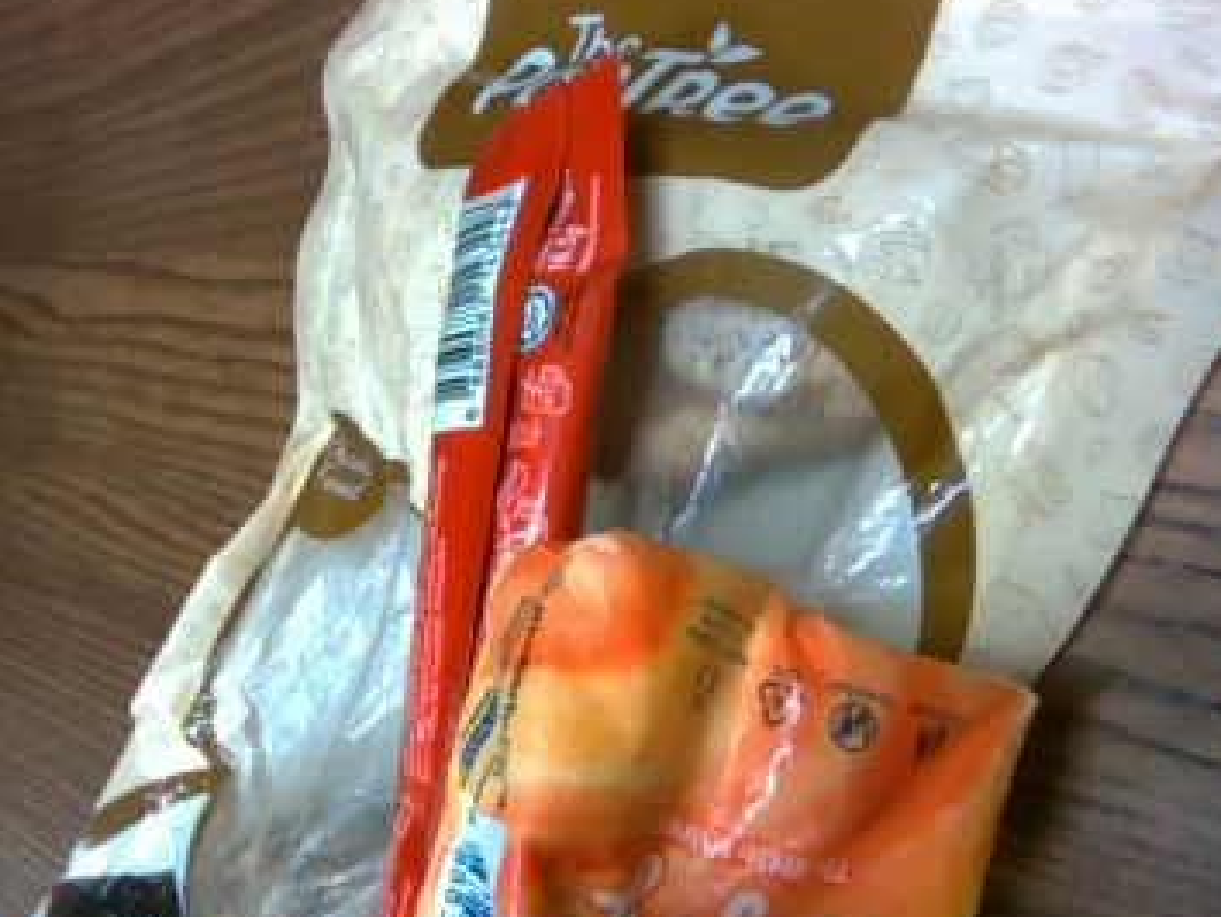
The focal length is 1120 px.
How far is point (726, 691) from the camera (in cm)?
10.1
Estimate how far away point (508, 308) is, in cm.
13.2
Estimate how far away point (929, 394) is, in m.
0.12
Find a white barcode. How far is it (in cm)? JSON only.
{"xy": [491, 212], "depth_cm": 13.9}
